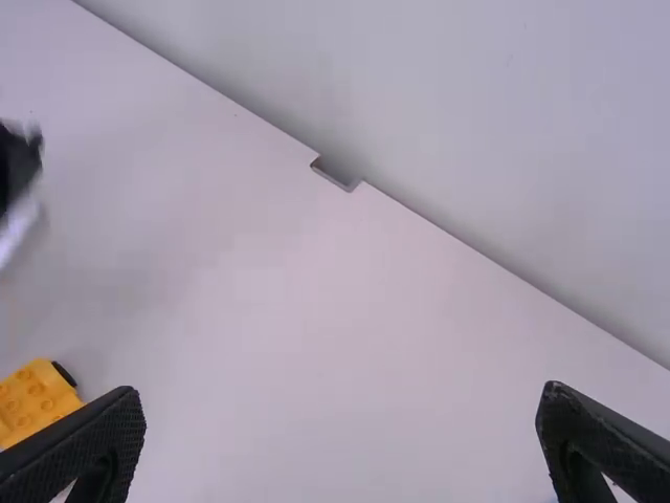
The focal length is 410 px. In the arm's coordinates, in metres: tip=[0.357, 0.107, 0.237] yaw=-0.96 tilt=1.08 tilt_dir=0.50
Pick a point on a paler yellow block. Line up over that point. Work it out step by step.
Paler yellow block: pixel (36, 395)
Spot straight below the gripper: (270, 501)
Gap right in the image: about -0.185 m
Gap up in the image: about 0.065 m
Image right, in the arm's axes = (cos(yaw), sin(yaw)) = (cos(-0.96), sin(-0.96)) = (0.574, -0.819)
Image up, in the arm's axes = (-sin(yaw), cos(yaw)) = (0.819, 0.574)
Move = gap right * image right + gap up * image up = -0.185 * (0.574, -0.819) + 0.065 * (0.819, 0.574) = (-0.053, 0.189) m
New position = tip + move = (0.357, 0.107) + (-0.053, 0.189) = (0.304, 0.296) m
Length of the move = sqrt((-0.053)^2 + 0.189^2) = 0.196 m
Lined up before moving (within 0.02 m)? 0.196 >= 0.02, so no
